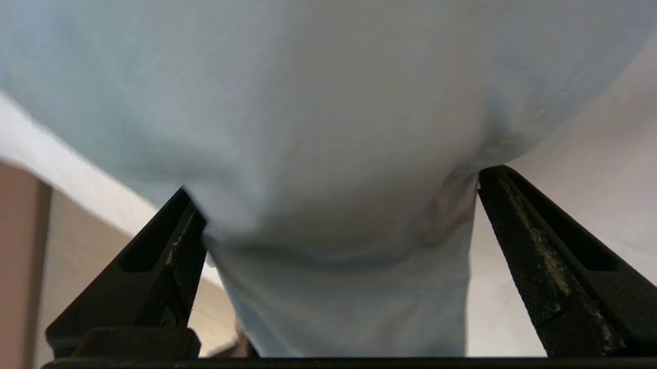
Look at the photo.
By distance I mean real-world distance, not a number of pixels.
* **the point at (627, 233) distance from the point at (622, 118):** 0.048 m
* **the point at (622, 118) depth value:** 0.133 m
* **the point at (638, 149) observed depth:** 0.132 m
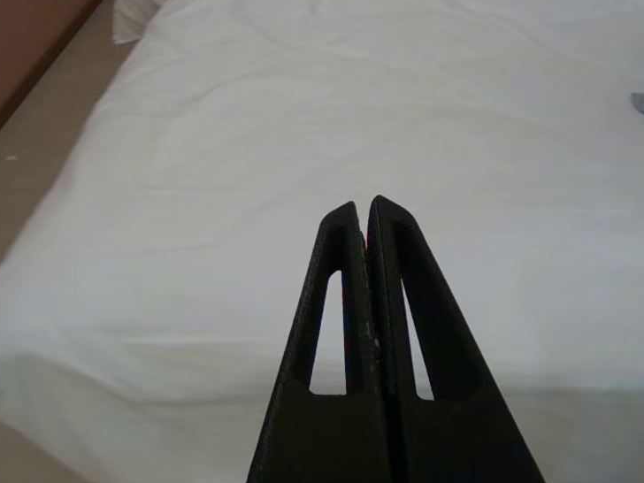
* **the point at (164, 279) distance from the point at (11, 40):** 1.655 m
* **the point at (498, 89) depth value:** 0.655 m
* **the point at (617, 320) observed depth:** 0.424 m
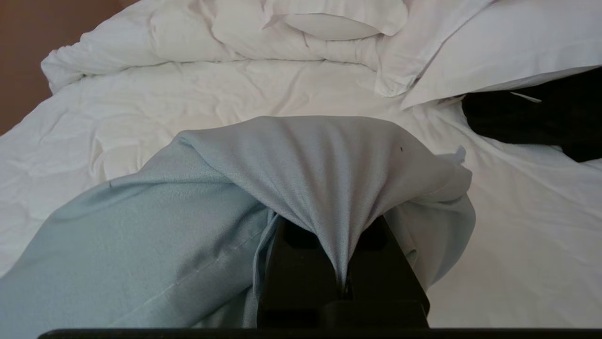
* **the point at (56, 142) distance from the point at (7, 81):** 1.240 m
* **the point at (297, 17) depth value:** 0.932 m
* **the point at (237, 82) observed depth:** 1.090 m
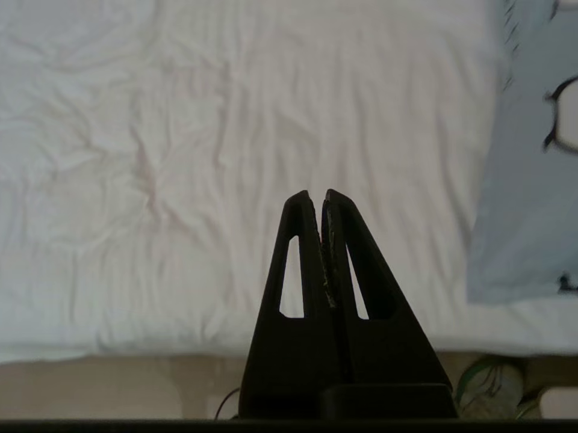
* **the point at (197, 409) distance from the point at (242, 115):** 1.053 m
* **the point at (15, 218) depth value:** 0.717 m
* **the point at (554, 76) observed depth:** 0.312 m
